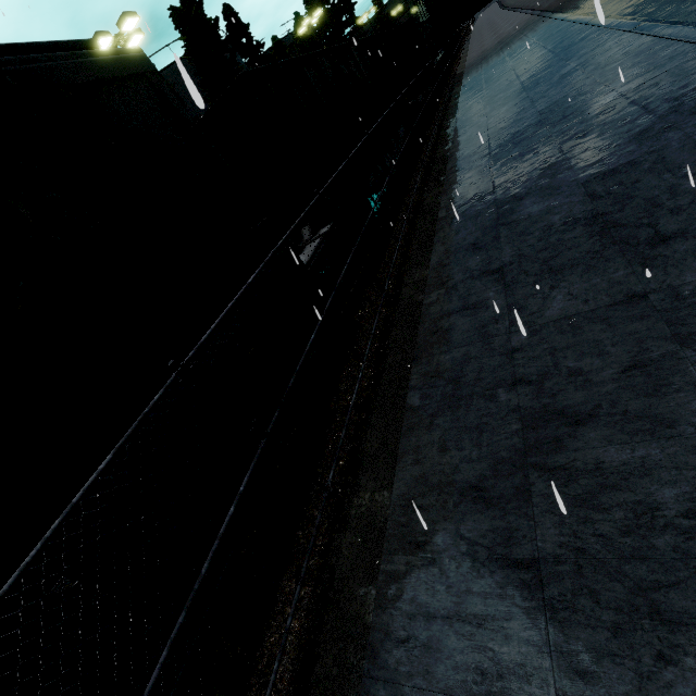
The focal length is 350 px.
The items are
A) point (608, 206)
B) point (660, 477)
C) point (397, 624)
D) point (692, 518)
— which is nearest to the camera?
point (692, 518)

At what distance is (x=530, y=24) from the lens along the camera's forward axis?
2234 centimetres

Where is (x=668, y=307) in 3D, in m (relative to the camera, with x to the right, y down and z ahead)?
(2.85, -0.36, 3.09)

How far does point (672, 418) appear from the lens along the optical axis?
2.48 m

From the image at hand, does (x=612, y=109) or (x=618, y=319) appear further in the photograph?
(x=612, y=109)

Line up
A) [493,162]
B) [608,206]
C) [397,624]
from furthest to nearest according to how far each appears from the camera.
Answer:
[493,162] → [608,206] → [397,624]

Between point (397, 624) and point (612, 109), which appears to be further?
point (612, 109)

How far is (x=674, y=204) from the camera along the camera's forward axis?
3.92 meters

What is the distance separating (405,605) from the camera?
8.63 feet

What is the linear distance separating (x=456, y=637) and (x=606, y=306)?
10.6 feet

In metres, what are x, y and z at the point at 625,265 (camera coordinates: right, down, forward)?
(2.96, -0.88, 3.71)

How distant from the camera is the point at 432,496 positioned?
3.13m

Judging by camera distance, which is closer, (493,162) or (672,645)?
(672,645)

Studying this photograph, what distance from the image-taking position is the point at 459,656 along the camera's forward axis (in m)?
2.23

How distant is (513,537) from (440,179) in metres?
10.9

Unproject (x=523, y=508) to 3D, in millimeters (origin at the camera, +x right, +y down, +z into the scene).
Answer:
(1326, 1211, 2627)

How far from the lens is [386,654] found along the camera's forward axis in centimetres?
248

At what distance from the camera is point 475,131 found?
1134cm

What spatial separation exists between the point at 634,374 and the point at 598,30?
1459 centimetres

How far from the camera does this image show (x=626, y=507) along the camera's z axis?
89.5 inches

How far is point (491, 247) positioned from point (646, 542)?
14.7 feet

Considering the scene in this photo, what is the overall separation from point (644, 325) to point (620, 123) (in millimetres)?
5119

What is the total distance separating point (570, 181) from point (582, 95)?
4348mm
